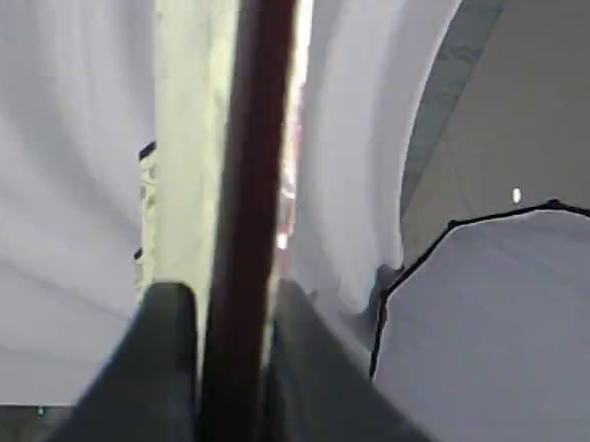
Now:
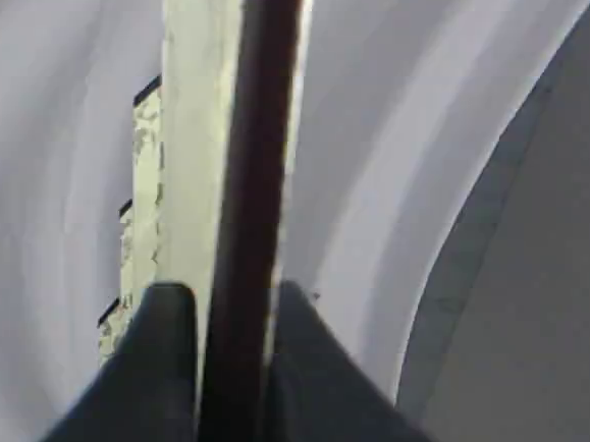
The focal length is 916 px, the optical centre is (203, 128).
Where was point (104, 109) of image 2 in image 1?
out of view
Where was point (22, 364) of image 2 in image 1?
[43, 113]
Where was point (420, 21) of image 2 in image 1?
out of view
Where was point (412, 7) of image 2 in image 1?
out of view
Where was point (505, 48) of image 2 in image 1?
out of view
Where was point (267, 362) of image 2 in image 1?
on the gripper
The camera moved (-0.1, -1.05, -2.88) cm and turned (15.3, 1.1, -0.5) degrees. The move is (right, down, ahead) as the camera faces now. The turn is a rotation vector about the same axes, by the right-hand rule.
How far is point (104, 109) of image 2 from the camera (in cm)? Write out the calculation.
Match in image 1: out of view, so can't triangulate
Estimated depth: about 127.6 cm
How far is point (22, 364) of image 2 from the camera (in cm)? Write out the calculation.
Match in image 1: (43, 113)
Lens distortion: small
Corrected for the turn = (43, 113) rotated by (-15.3, -1.1, 0.5) degrees = (18, 361)
Shift in x = 18 - 22 = -4 px, too small to triangulate
Estimated depth: about 145.5 cm
